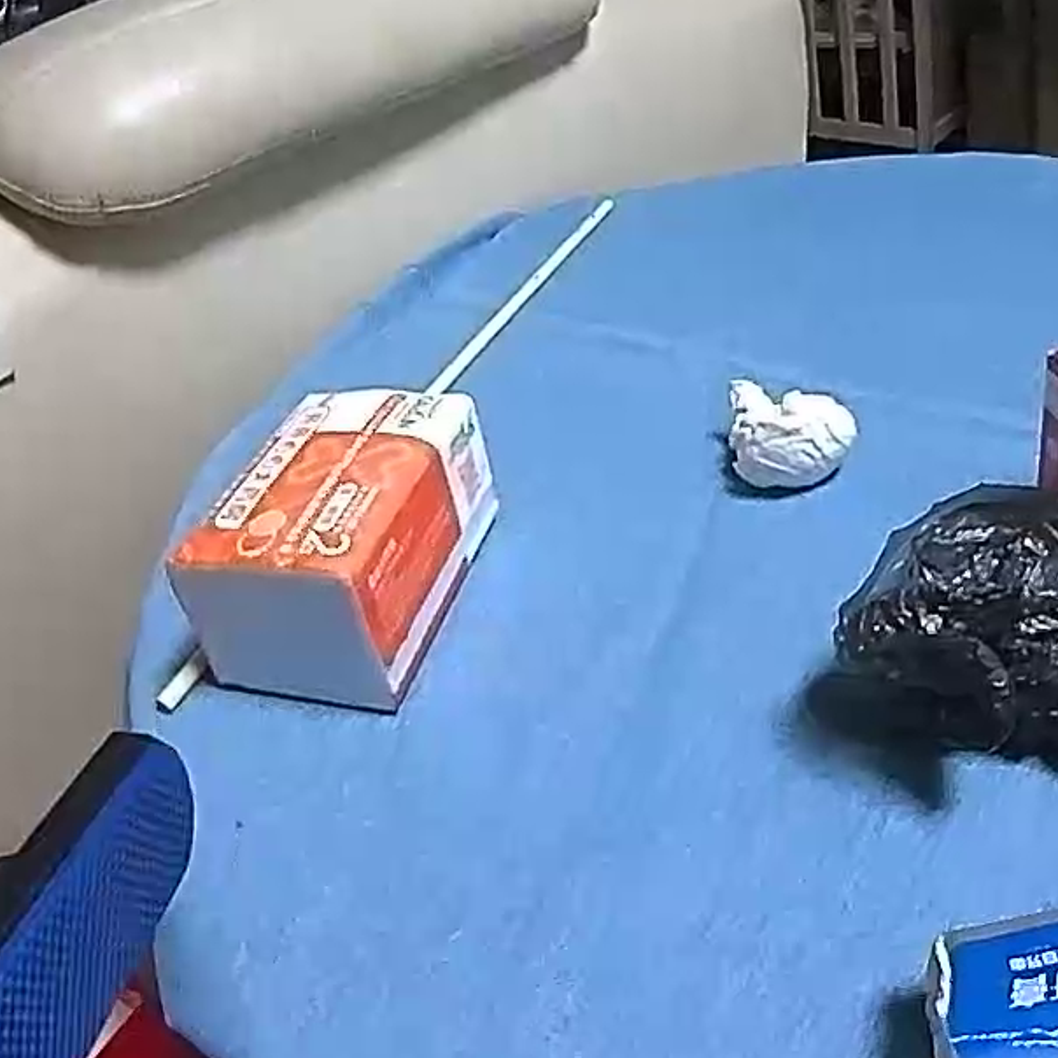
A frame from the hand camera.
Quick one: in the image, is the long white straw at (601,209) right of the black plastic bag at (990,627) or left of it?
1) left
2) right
1
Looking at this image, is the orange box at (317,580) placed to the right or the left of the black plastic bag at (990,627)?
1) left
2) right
1
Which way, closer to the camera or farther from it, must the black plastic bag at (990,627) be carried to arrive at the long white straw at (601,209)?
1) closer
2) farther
2
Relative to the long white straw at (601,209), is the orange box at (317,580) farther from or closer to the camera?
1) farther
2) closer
2
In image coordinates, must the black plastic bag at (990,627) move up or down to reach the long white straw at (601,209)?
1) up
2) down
1
